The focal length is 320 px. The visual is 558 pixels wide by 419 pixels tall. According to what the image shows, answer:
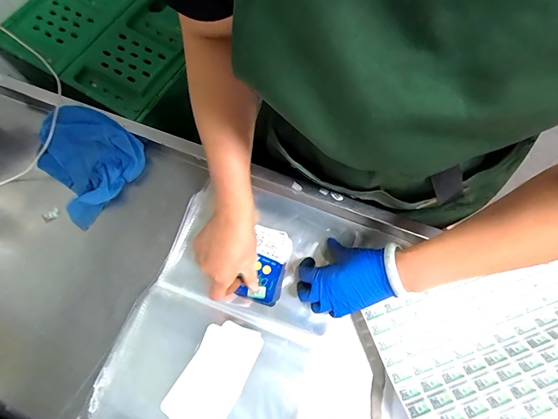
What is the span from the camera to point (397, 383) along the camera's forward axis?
405mm

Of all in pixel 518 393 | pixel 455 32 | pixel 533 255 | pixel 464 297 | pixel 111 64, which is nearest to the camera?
pixel 455 32

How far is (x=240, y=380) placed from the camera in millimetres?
421

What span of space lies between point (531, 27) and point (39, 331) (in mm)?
652

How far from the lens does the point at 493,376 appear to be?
1.259ft

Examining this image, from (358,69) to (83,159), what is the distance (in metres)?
0.444

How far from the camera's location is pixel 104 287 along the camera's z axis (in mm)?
486

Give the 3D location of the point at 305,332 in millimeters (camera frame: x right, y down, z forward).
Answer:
(38, 179, 470)

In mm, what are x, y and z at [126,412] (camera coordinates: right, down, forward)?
(-196, 260, 414)

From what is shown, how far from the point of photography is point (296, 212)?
515 millimetres

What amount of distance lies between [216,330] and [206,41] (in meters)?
0.356

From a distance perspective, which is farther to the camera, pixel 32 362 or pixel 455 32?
pixel 32 362

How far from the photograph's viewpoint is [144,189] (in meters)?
0.535

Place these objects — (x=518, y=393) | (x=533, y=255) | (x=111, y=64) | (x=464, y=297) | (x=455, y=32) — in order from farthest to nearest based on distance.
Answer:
1. (x=111, y=64)
2. (x=464, y=297)
3. (x=518, y=393)
4. (x=533, y=255)
5. (x=455, y=32)

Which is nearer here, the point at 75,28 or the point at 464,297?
the point at 464,297

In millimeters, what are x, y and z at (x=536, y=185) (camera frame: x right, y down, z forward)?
(257, -24, 323)

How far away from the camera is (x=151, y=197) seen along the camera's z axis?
20.84 inches

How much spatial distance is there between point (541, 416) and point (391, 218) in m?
0.274

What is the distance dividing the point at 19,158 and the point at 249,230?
0.550 m

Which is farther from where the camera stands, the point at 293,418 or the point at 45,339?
the point at 45,339

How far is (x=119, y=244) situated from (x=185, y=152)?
0.597 ft

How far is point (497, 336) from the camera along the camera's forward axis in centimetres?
41.6

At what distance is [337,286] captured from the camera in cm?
41.8
